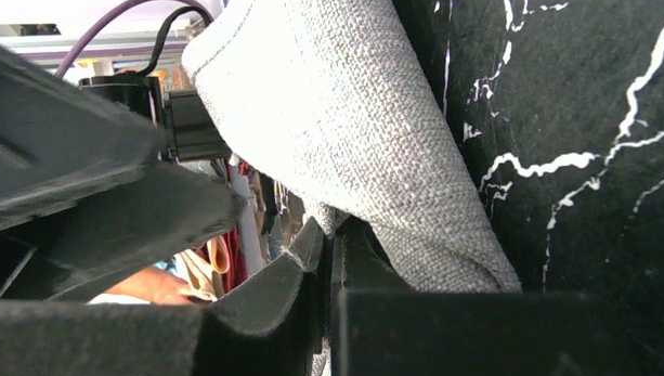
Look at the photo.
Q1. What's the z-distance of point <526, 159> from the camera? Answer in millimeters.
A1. It's roughly 82 mm from the lens.

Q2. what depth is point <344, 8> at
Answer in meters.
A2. 0.103 m from the camera.

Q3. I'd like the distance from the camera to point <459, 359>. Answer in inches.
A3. 1.2 in.

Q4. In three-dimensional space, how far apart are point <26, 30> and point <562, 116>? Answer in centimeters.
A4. Around 79.7 cm.

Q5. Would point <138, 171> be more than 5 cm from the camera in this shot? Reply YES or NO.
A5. YES.

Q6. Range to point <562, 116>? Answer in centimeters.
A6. About 7.3 cm from the camera.

